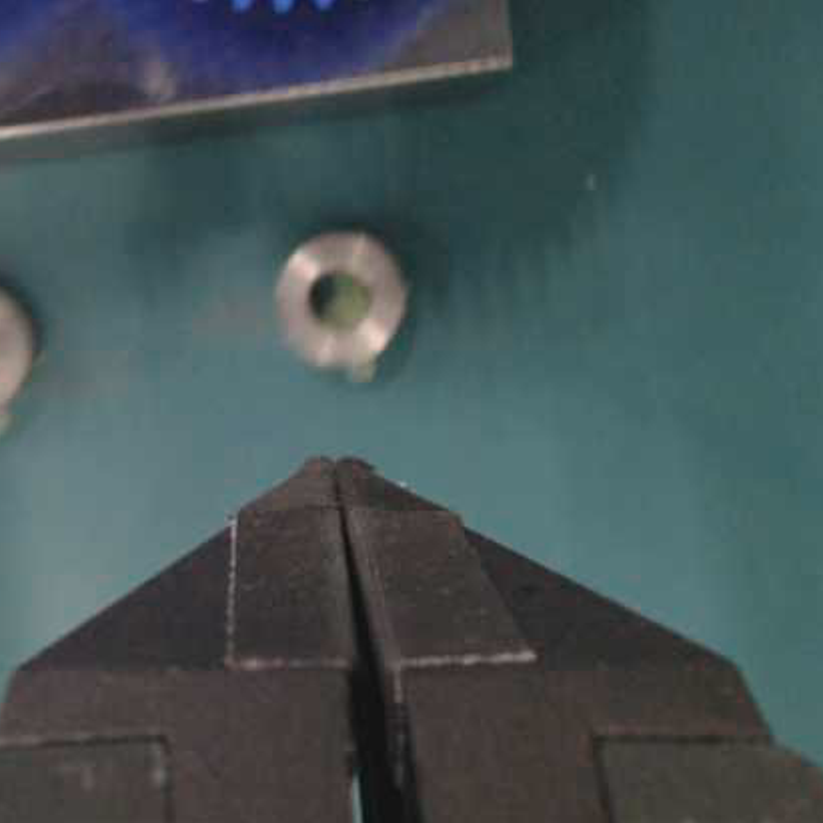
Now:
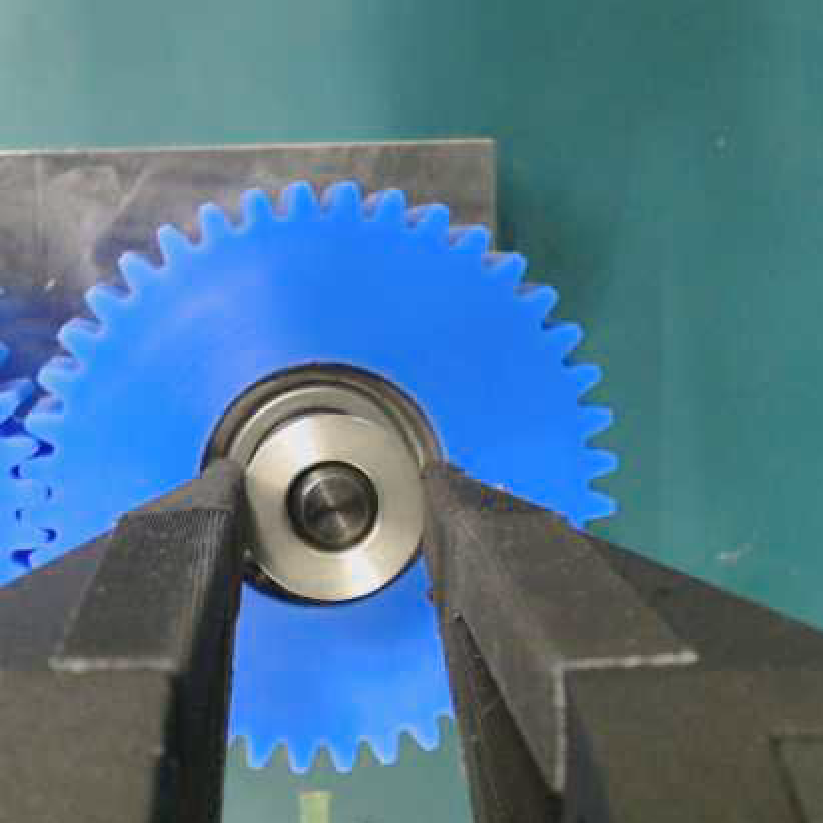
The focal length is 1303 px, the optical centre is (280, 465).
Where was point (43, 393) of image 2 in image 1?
out of view
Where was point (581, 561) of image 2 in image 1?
on the gripper
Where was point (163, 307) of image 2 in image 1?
out of view
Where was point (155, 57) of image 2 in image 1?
out of view
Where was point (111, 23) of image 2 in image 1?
out of view
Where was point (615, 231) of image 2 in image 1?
out of view
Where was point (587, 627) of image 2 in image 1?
on the gripper
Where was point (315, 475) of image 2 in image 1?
out of view
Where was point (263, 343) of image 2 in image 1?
out of view
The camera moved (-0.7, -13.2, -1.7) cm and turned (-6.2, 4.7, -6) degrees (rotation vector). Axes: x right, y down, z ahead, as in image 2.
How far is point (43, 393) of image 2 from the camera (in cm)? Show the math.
Match in image 1: out of view, so can't triangulate
Depth ≈ 19.5 cm
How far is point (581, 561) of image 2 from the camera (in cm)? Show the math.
Match in image 1: it moves with the camera, so can't triangulate
Depth ≈ 11.4 cm
